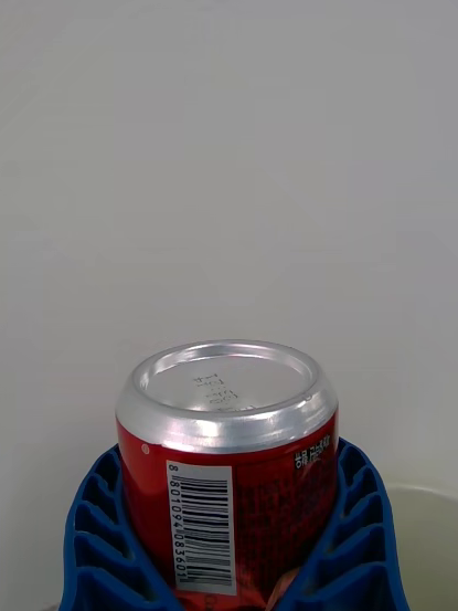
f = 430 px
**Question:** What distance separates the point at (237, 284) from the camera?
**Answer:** The depth of the point at (237, 284) is 9.4 inches.

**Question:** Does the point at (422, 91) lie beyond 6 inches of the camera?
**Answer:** Yep

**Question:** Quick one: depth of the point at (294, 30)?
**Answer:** The point at (294, 30) has a depth from the camera of 8.9 inches.

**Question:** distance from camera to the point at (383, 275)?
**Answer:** The image puts the point at (383, 275) at a depth of 11.5 inches.

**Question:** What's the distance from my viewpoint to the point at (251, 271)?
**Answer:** The point at (251, 271) lies at roughly 9.4 inches from the camera.

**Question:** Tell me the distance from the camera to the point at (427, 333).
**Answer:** In camera coordinates, the point at (427, 333) has a depth of 13.0 inches.

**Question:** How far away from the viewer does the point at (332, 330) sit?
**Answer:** The camera depth at the point at (332, 330) is 11.0 inches.

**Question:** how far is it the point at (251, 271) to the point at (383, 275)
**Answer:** A straight line from the point at (251, 271) to the point at (383, 275) would be 4.2 inches long.

